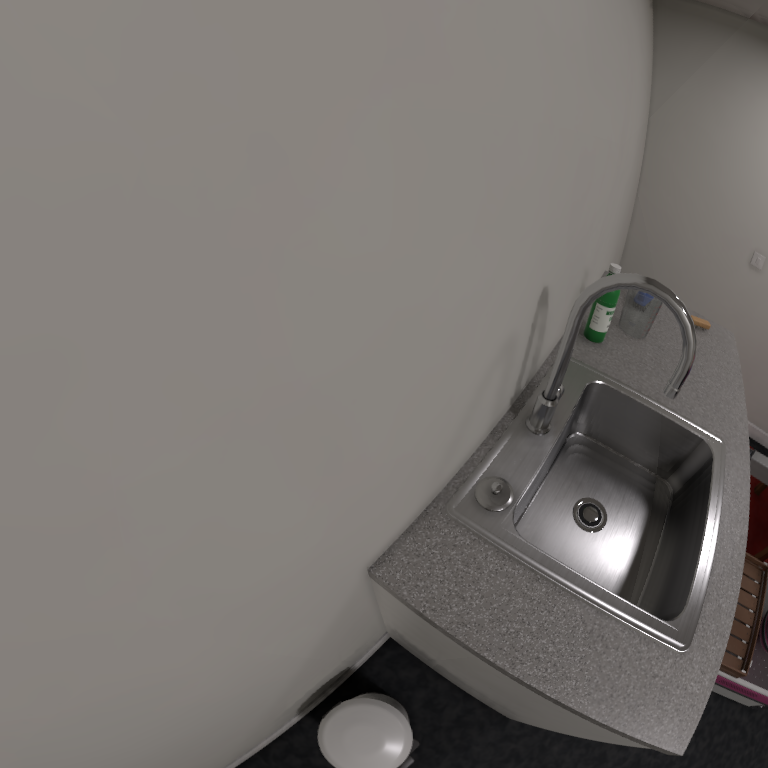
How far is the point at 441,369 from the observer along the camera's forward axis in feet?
1.160

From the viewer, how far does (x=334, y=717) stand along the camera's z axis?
0.626m

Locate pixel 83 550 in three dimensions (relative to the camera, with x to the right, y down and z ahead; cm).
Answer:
(-15.9, 8.8, 12.4)

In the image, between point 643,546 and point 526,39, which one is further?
point 643,546

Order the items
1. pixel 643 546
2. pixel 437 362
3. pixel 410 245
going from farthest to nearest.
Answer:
pixel 643 546 → pixel 437 362 → pixel 410 245

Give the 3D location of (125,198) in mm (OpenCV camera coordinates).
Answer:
(-92, -66, 90)

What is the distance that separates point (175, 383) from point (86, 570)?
12.7 centimetres

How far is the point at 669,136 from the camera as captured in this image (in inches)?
44.83

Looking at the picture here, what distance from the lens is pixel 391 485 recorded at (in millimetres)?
392

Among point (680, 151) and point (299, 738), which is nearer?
point (299, 738)

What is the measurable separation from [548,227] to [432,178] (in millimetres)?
312

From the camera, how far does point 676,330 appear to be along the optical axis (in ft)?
2.937

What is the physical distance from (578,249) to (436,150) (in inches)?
23.82

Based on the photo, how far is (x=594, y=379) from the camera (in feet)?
2.434

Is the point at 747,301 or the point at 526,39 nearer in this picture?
the point at 526,39

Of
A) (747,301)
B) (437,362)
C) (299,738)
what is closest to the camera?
(437,362)

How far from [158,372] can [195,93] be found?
0.117 metres

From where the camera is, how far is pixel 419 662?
1007mm

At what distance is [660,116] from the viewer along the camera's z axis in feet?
3.618

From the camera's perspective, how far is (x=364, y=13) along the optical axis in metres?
0.108

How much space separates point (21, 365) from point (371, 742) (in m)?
1.036

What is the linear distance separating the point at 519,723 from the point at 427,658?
53.5cm

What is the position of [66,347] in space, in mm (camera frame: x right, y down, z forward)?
(-120, -14, 95)
